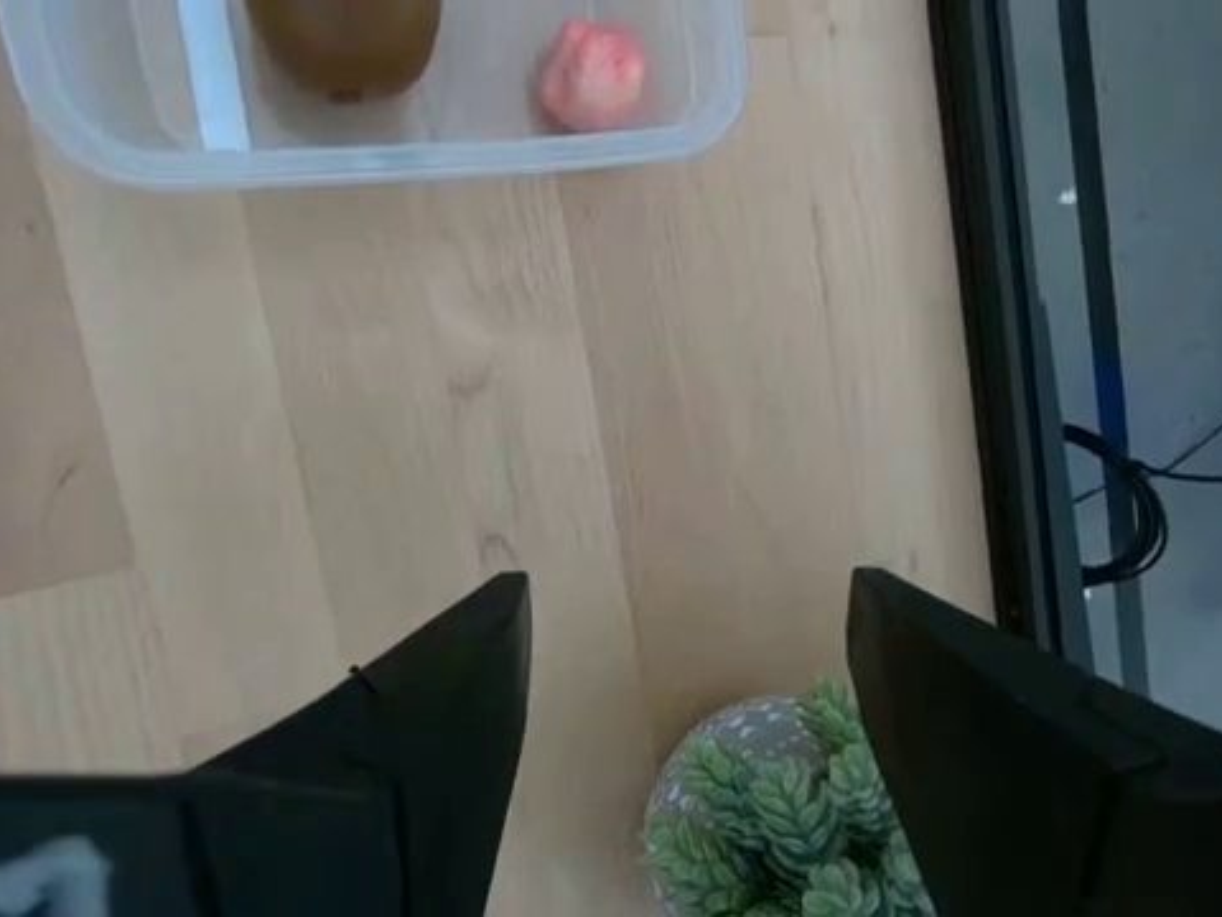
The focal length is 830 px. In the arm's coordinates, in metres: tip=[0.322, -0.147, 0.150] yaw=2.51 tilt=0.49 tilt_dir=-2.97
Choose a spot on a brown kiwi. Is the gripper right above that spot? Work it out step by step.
Brown kiwi: pixel (352, 47)
Spot straight below the gripper: (466, 516)
Offset right in the picture ~ -0.037 m
Offset up in the picture ~ 0.118 m
Picture right, in the arm's axes = (cos(yaw), sin(yaw)) = (cos(2.51), sin(2.51)) = (-0.807, 0.590)
Picture up, in the arm's axes = (-sin(yaw), cos(yaw)) = (-0.590, -0.807)
Move = offset right * picture right + offset up * picture up = -0.037 * (-0.807, 0.590) + 0.118 * (-0.590, -0.807) = (-0.040, -0.117) m
New position = tip + move = (0.322, -0.147) + (-0.040, -0.117) = (0.282, -0.264) m
Distance to move = sqrt((-0.040)**2 + (-0.117)**2) = 0.124 m
Lined up (within 0.02 m)? 0.124 >= 0.02, so no
